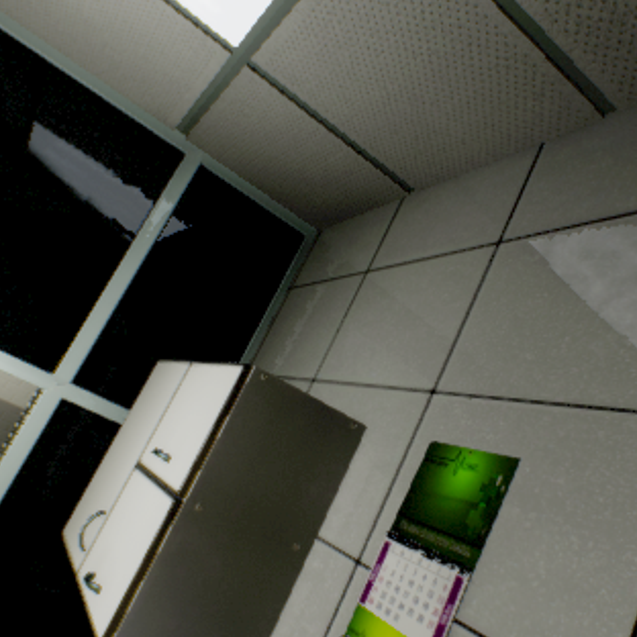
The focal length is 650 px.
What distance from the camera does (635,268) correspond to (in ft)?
4.39

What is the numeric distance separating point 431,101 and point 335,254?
110 cm

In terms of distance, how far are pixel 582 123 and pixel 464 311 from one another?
626mm

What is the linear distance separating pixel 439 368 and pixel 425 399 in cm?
10

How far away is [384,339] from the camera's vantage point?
2173mm

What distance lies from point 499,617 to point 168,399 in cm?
152

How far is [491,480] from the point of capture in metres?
1.37

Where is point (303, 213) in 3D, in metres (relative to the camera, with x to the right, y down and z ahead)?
(-0.06, -0.52, 3.37)

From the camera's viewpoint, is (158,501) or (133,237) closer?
(158,501)

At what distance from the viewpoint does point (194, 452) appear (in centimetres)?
180

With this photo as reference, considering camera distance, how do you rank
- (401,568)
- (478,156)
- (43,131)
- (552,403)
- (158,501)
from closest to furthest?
1. (552,403)
2. (401,568)
3. (158,501)
4. (478,156)
5. (43,131)

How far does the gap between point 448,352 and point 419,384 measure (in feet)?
0.42

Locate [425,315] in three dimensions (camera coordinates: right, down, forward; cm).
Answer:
(34, -1, 202)

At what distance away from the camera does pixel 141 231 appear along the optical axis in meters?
3.13

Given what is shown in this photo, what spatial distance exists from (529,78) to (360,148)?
89 cm

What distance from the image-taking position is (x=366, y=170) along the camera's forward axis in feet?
8.72

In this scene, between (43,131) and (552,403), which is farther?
(43,131)

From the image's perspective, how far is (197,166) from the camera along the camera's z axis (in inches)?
128

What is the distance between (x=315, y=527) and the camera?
6.17 feet

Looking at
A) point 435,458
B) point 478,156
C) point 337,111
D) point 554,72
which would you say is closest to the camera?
point 435,458

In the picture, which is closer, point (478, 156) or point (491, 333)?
point (491, 333)

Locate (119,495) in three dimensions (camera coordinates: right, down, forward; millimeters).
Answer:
(-654, 600, 2262)

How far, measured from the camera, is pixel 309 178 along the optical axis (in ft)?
9.76
